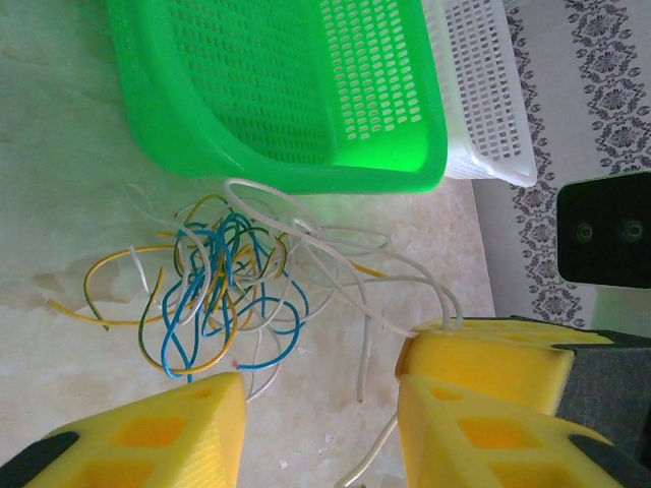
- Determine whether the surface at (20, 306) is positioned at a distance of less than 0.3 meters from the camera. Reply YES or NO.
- YES
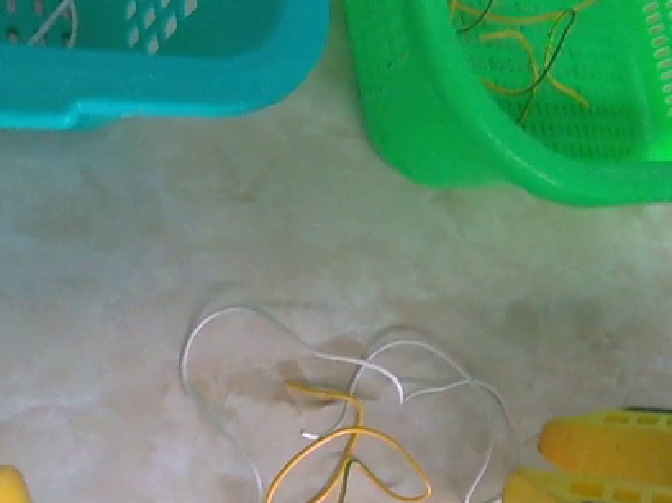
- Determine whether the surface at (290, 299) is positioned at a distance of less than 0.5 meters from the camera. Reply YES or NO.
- YES
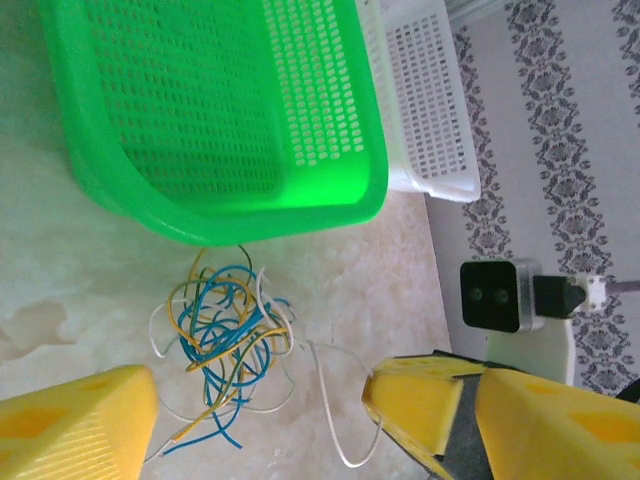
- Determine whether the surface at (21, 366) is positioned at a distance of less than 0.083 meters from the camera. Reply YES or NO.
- NO
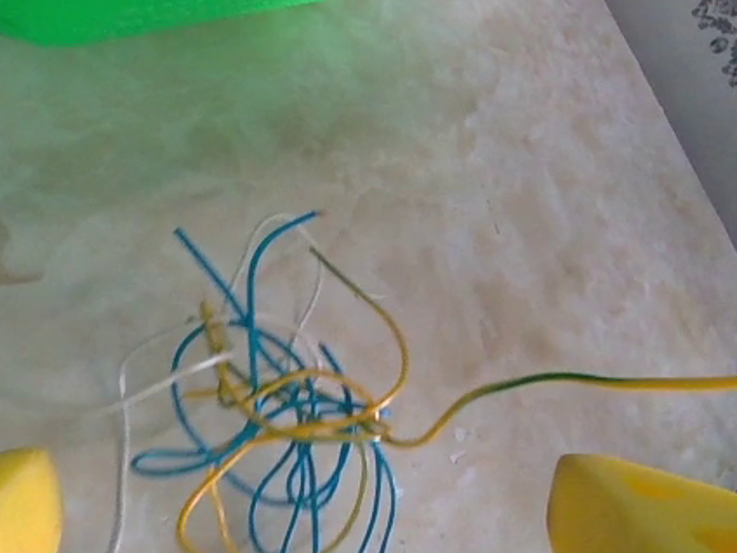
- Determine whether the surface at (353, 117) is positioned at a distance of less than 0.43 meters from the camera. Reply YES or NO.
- YES
